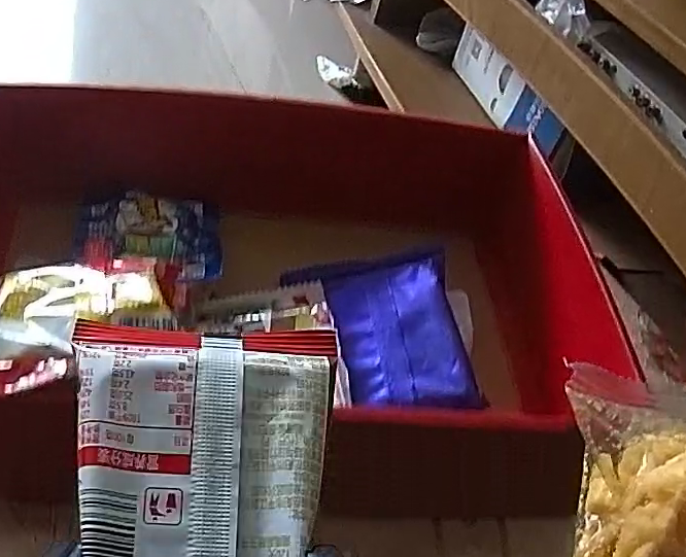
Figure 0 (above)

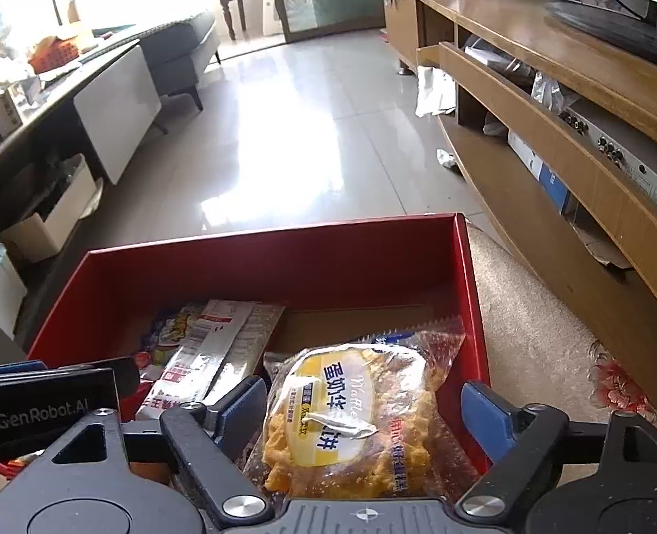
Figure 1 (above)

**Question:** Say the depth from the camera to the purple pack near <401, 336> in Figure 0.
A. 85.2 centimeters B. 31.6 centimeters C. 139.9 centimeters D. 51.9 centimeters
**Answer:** B

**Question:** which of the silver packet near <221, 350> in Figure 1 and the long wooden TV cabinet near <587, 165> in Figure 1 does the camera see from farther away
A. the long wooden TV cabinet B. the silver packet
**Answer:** A

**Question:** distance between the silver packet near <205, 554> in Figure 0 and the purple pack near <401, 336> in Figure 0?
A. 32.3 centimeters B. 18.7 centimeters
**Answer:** B

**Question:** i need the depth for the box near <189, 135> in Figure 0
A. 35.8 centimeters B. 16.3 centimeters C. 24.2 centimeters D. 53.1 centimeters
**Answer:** A

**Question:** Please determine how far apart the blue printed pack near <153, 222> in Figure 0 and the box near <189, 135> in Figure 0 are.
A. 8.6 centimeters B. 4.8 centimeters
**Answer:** B

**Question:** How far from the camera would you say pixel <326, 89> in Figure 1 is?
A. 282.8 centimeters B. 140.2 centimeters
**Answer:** B

